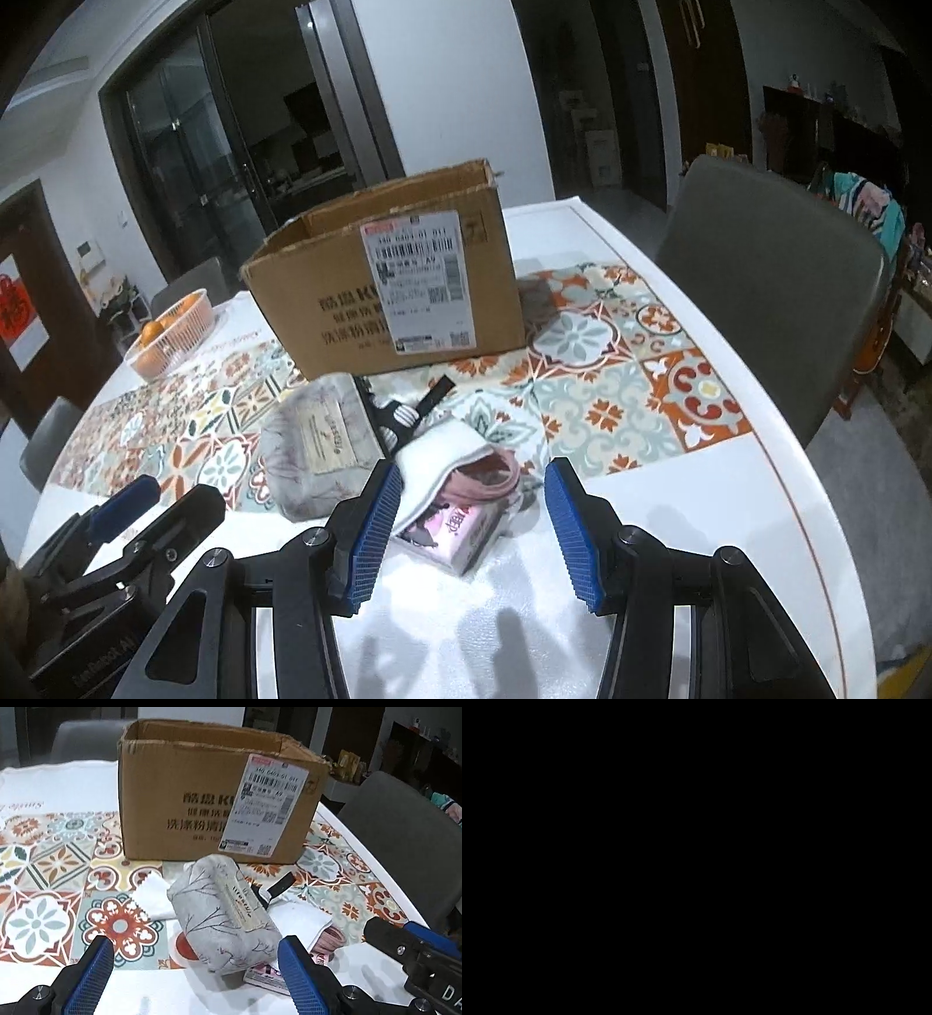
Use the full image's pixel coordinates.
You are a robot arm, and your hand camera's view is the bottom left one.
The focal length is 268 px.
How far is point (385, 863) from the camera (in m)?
0.436
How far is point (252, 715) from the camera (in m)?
3.244
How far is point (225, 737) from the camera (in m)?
0.371
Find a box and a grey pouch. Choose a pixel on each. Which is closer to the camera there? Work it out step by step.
Box: at (199, 800), depth ≈ 28.4 cm
Grey pouch: at (225, 916), depth ≈ 17.9 cm
Comparison: 17.9 < 28.4
Answer: grey pouch
